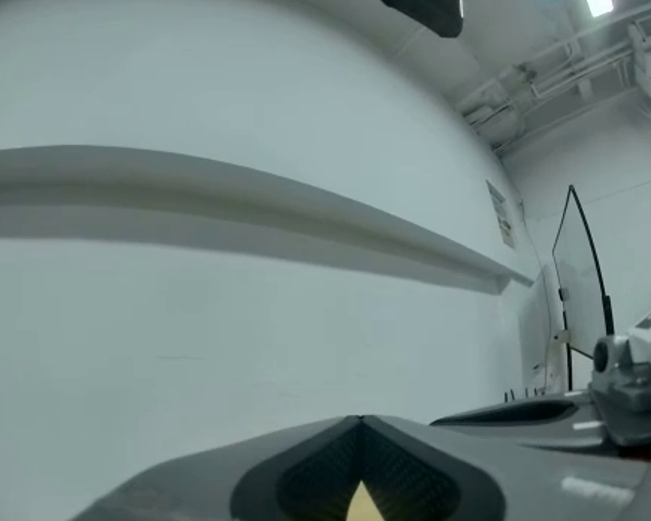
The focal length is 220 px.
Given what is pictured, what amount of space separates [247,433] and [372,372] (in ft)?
1.358

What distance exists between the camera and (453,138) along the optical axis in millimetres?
1354

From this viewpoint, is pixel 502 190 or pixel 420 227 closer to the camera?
pixel 420 227

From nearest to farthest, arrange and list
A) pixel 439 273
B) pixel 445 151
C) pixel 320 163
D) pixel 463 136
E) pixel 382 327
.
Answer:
1. pixel 320 163
2. pixel 382 327
3. pixel 439 273
4. pixel 445 151
5. pixel 463 136

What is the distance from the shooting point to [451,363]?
86.1 cm

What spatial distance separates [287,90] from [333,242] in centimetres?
52.7

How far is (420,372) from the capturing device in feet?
2.462

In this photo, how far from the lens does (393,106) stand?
3.317ft

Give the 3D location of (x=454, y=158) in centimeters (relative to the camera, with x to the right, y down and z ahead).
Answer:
(75.9, -64.1, 120.7)

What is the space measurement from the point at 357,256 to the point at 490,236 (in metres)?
0.941

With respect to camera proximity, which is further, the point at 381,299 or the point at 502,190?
the point at 502,190

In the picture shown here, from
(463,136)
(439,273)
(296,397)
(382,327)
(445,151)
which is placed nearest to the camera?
(296,397)

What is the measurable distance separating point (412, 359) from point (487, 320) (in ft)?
2.561

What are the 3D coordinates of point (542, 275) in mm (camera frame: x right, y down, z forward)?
(1848, 58, 1434)

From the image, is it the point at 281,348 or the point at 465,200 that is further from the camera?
the point at 465,200

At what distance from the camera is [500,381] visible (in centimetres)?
106.1

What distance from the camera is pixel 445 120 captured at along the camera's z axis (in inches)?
55.92

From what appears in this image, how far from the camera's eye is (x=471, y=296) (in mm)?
1110

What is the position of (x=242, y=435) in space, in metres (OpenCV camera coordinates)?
(-0.209, 0.406, 0.428)

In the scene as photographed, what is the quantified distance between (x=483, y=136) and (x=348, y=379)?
261.2 cm

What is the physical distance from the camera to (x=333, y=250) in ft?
2.434

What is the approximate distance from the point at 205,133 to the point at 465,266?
1.325 metres

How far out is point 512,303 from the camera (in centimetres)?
127.0
